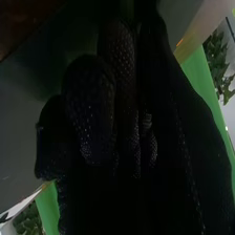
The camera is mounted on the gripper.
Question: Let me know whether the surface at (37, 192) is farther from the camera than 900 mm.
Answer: no

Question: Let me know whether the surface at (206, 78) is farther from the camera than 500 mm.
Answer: yes

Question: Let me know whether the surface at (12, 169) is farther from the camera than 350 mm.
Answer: no

